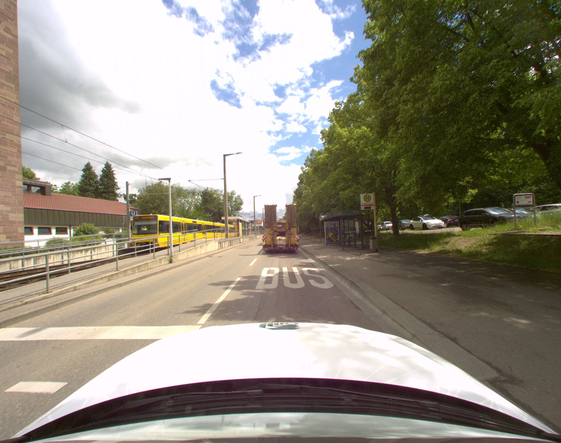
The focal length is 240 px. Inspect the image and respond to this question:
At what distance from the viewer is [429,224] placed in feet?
89.6

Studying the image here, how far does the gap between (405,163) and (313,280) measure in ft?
15.6

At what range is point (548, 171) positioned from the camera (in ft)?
19.9

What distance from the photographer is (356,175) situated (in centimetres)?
1967

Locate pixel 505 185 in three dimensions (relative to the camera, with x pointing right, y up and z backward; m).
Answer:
(9.56, 1.51, -10.63)

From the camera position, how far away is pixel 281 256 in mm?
15332

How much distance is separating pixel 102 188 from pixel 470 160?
59.1m

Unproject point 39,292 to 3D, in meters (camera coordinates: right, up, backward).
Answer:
(-5.65, -1.66, -5.51)

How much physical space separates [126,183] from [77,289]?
74.1ft

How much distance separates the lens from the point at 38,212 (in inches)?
933

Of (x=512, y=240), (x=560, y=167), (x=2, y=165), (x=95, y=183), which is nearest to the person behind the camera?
(x=560, y=167)

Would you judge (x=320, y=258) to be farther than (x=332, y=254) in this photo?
No

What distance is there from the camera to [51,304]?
4.87 m

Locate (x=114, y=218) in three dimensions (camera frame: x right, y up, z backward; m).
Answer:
(-22.20, 0.33, -31.97)

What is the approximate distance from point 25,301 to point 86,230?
84.3 ft

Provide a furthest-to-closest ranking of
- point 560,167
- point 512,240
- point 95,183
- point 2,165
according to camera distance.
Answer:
point 95,183
point 2,165
point 512,240
point 560,167

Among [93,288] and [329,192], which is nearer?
[93,288]

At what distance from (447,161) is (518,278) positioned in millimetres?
3359

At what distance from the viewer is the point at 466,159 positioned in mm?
8374

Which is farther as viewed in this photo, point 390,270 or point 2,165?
point 2,165

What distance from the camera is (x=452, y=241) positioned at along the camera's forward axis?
1306 cm

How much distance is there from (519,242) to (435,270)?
5.79 m

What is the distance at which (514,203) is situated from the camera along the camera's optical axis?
13621 millimetres
